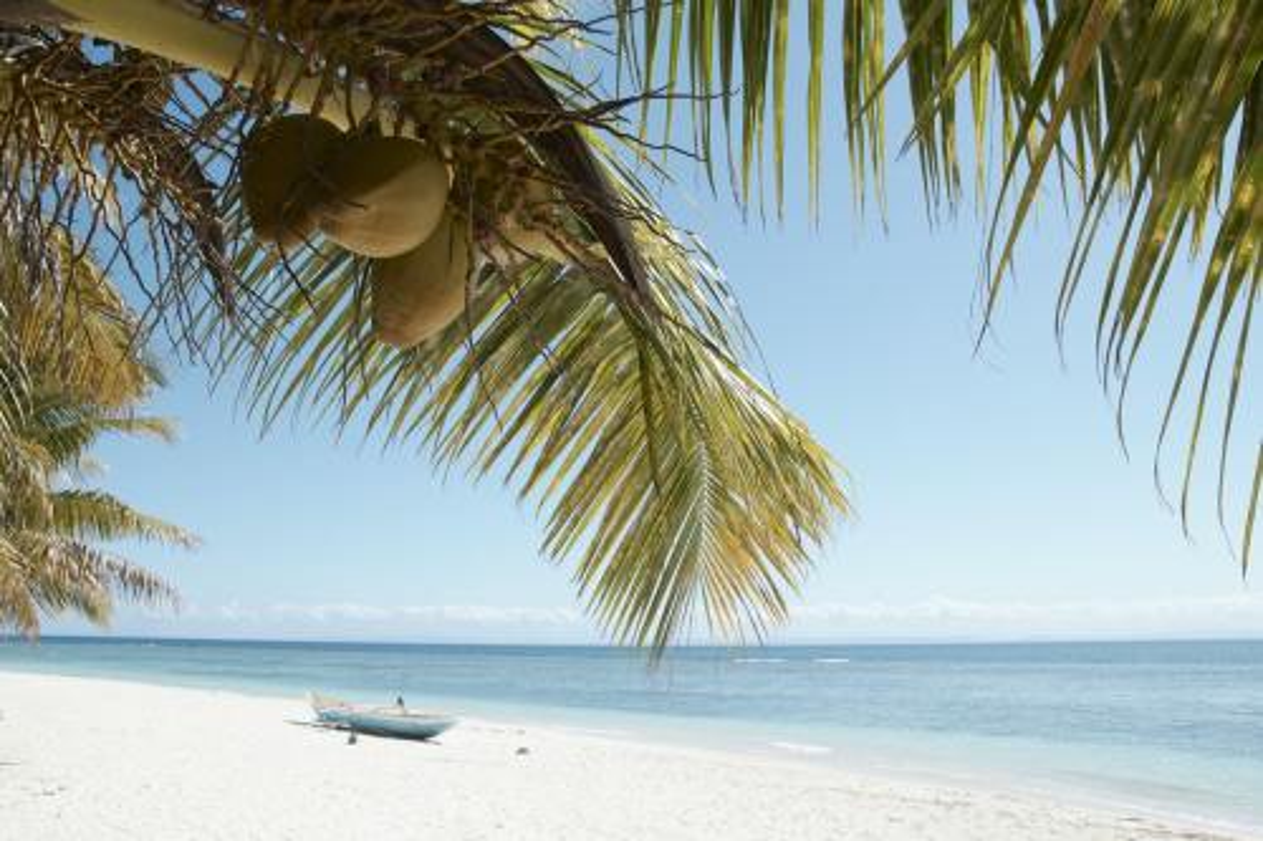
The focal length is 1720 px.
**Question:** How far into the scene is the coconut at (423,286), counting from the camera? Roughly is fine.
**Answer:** Approx. 2.8 m.

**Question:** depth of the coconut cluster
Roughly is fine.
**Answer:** Approx. 2.7 m.

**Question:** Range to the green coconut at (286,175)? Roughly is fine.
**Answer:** Approx. 2.8 m.

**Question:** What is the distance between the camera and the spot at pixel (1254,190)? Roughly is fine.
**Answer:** Approx. 3.1 m.

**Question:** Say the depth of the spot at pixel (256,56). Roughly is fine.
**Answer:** Approx. 3.0 m.

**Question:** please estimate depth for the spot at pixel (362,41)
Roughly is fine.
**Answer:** Approx. 2.9 m.

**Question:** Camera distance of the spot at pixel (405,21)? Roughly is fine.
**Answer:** Approx. 2.9 m.

